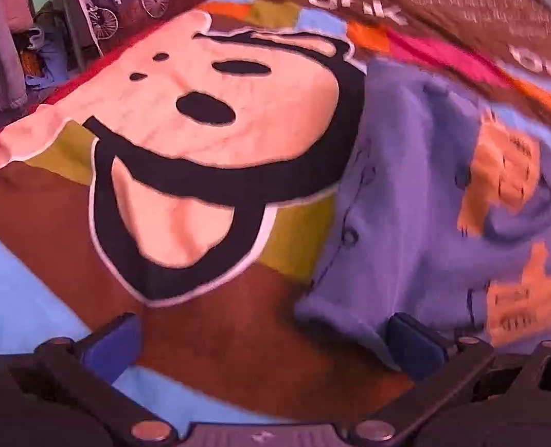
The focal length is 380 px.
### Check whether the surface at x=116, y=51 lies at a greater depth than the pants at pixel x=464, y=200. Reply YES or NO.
YES

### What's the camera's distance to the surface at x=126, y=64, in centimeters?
Around 28.2 cm

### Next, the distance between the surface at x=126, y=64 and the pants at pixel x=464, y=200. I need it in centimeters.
Around 27.3 cm

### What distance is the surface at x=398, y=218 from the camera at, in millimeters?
Around 155 mm

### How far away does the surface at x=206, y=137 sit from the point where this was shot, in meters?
Around 0.231 m

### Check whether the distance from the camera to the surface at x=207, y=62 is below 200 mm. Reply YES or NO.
NO

